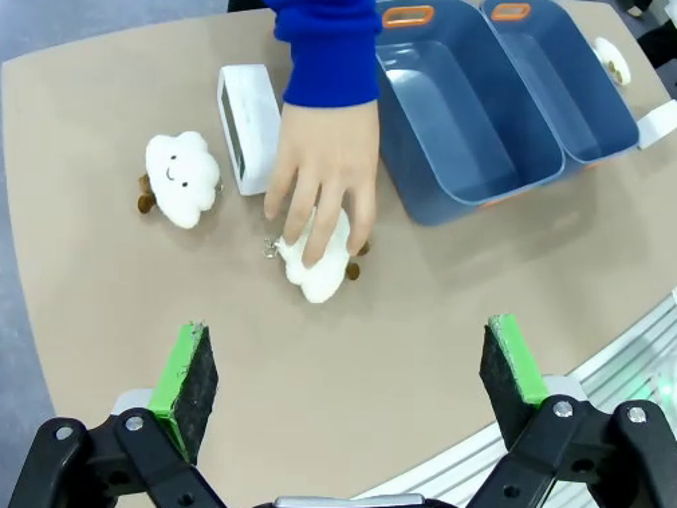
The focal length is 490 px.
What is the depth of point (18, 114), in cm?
46.3
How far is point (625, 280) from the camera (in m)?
0.651
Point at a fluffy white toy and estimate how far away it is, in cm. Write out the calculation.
Pixel: (184, 176)
Endpoints: (148, 185), (219, 176)
Size in the image = sqrt((219 - 148)^2 + (185 - 176)^2) = 72 px
Real size: about 7.2 cm
Distance from the camera = focal length * real size / size in the image = 490 * 7.2 / 72 = 49.0 cm
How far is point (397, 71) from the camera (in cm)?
64.3
